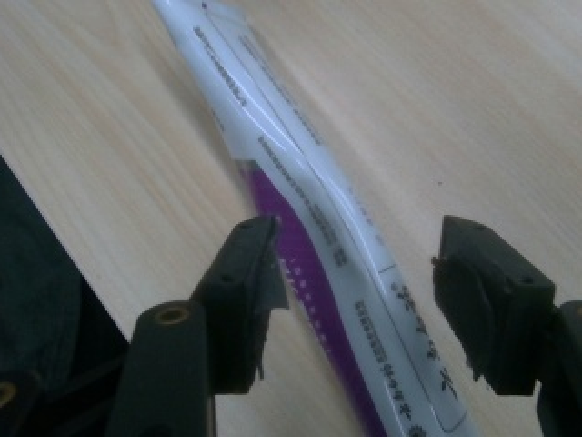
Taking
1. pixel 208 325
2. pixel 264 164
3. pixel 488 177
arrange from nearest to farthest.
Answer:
pixel 208 325 → pixel 264 164 → pixel 488 177

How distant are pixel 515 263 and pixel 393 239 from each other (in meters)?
0.068

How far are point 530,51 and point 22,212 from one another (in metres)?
0.294

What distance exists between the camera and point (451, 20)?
0.161 metres

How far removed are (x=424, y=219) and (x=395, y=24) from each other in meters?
0.084

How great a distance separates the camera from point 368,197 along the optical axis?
14.5 cm

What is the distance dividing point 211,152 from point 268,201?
54 mm

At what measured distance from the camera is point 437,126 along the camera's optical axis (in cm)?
15.0

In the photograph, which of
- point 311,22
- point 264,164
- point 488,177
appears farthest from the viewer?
point 311,22

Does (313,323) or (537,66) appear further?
(537,66)

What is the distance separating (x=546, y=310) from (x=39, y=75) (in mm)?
195

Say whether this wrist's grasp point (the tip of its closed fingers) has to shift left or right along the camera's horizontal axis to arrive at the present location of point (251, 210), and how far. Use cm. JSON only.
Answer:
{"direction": "left", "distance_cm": 3.2}

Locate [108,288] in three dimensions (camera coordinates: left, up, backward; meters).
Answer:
(0.064, -0.025, -0.145)

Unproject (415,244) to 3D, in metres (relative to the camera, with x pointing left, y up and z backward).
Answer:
(-0.045, -0.010, -0.139)

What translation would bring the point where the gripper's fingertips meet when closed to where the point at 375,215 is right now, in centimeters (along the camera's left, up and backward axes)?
(-1.4, 0.7, -3.2)

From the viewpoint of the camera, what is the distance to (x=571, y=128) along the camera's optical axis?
0.478 feet

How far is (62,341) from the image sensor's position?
25.4 centimetres

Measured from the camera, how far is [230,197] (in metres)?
0.150

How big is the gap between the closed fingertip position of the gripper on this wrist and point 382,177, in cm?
4.5

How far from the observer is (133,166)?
0.156m

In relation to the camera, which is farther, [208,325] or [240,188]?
[240,188]

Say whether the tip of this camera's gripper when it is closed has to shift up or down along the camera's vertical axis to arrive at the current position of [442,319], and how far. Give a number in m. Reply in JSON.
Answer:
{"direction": "down", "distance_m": 0.028}

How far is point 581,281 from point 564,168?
43 mm

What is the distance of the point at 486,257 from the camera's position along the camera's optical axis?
0.075 meters

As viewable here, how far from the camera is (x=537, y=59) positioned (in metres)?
0.154

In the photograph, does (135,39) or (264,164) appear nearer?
(264,164)

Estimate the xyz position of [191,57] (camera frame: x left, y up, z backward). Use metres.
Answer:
(0.031, 0.051, -0.128)
